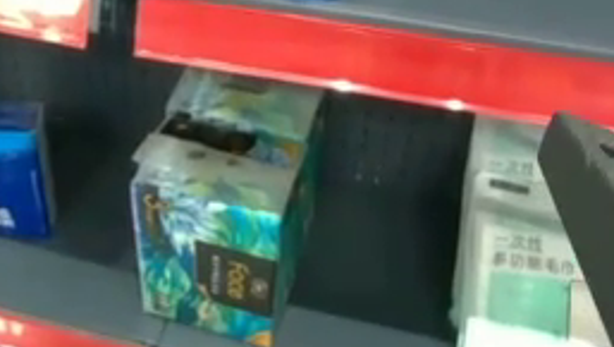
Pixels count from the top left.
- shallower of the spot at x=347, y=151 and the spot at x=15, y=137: The spot at x=15, y=137.
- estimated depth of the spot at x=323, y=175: 90.1 cm.
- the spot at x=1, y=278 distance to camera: 74.3 cm.
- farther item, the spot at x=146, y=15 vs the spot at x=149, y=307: The spot at x=149, y=307.
